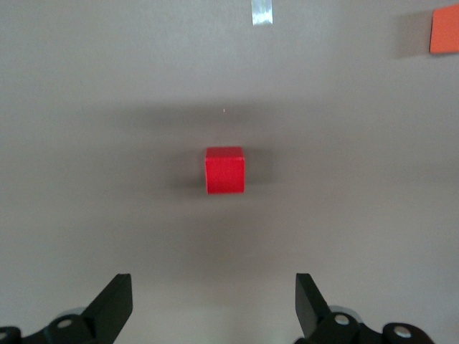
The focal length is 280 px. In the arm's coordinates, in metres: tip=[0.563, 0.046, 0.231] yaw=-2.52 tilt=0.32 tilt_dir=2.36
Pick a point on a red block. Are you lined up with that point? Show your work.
Red block: pixel (225, 170)
Where the gripper would land: (214, 165)
Error right in the picture ~ 0.013 m
Error up in the picture ~ -0.007 m
Picture right, in the arm's axes = (cos(yaw), sin(yaw)) = (cos(-2.52), sin(-2.52)) = (-0.813, -0.582)
Picture up, in the arm's axes = (-sin(yaw), cos(yaw)) = (0.582, -0.813)
Move = error right * picture right + error up * picture up = 0.013 * (-0.813, -0.582) + (-0.007) * (0.582, -0.813) = (-0.015, -0.002) m
New position = tip + move = (0.563, 0.046) + (-0.015, -0.002) = (0.548, 0.044) m
Length of the move = sqrt((-0.015)**2 + (-0.002)**2) = 0.015 m
Lined up (within 0.02 m)? 0.015 < 0.02, so yes
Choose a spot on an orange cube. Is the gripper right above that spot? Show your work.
Orange cube: pixel (445, 31)
Where the gripper would land: (214, 165)
Error right in the picture ~ 0.277 m
Error up in the picture ~ 0.147 m
Picture right, in the arm's axes = (cos(yaw), sin(yaw)) = (cos(-2.52), sin(-2.52)) = (-0.813, -0.582)
Picture up, in the arm's axes = (-sin(yaw), cos(yaw)) = (0.582, -0.813)
Move = error right * picture right + error up * picture up = 0.277 * (-0.813, -0.582) + 0.147 * (0.582, -0.813) = (-0.140, -0.281) m
New position = tip + move = (0.563, 0.046) + (-0.140, -0.281) = (0.423, -0.235) m
Length of the move = sqrt((-0.140)**2 + (-0.281)**2) = 0.314 m
Lined up (within 0.02 m)? 0.314 >= 0.02, so no
